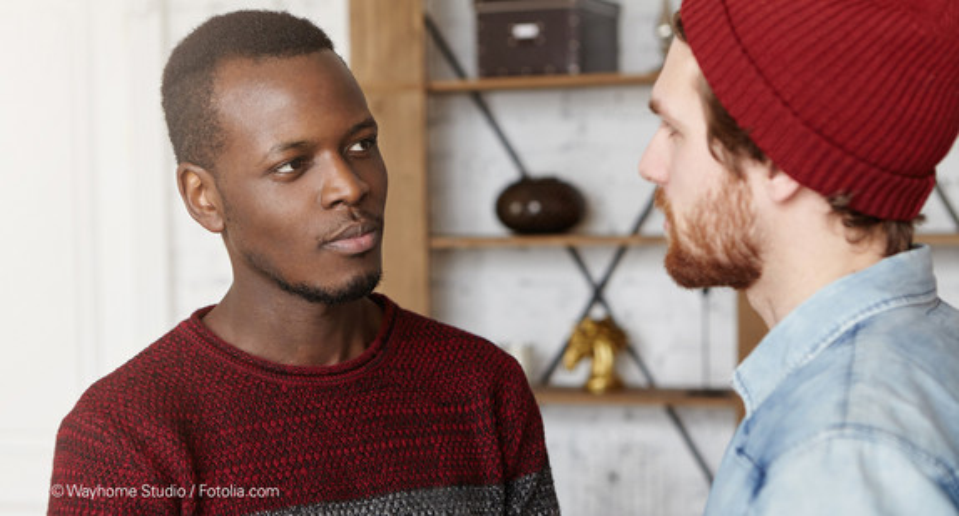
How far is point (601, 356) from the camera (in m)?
3.951
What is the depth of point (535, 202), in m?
3.898
